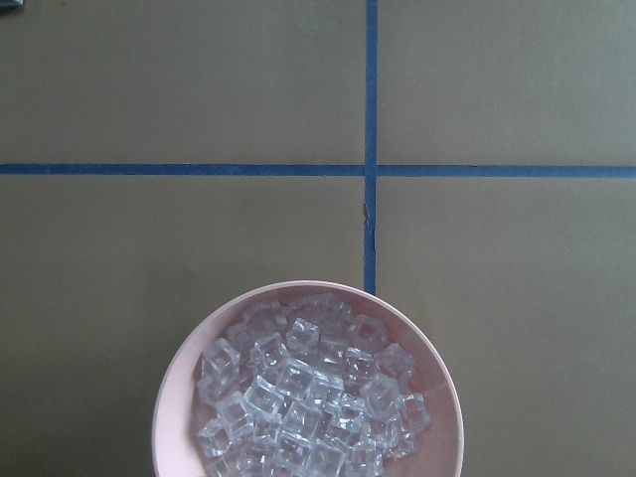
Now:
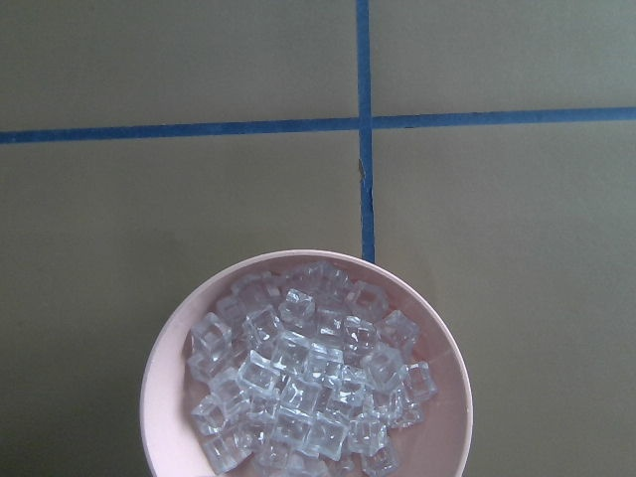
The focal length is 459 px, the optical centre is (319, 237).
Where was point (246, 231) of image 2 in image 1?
[257, 264]
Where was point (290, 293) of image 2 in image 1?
[297, 323]
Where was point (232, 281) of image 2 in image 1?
[243, 309]
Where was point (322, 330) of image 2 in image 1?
[325, 359]
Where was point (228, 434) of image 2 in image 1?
[230, 457]
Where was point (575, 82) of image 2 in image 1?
[561, 142]
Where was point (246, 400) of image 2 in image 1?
[250, 424]
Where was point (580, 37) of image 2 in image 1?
[566, 102]
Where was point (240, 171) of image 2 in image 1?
[255, 209]
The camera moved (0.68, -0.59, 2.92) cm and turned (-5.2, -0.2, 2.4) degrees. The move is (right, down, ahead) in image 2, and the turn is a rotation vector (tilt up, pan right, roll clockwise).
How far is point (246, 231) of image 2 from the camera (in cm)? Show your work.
Same point in image 1: (257, 264)
Lens distortion: small
Corrected for the turn = (257, 264) rotated by (5.2, 0.2, -2.4) degrees = (259, 225)
Disparity in x = 259 - 246 = 13 px
Pixels from centre = 259 - 319 = -60 px
Depth = (focal length * move right - pixels from centre * move ahead) / disparity = (459 * 0.68 - (-60) * 2.92) / 13 = (312.12 - (-175.2)) / 13 = 487.32 / 13 = 37.5 cm
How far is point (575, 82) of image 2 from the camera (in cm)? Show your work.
Same point in image 1: (561, 142)
Lens distortion: small
Corrected for the turn = (561, 142) rotated by (5.2, 0.2, -2.4) degrees = (564, 87)
Disparity in x = 564 - 575 = -11 px
Pixels from centre = 564 - 319 = 245 px
Depth = (focal length * move right - pixels from centre * move ahead) / disparity = (459 * 0.68 - 245 * 2.92) / (-11) = (312.12 - 715.4) / (-11) = -403.28 / (-11) = 36.7 cm
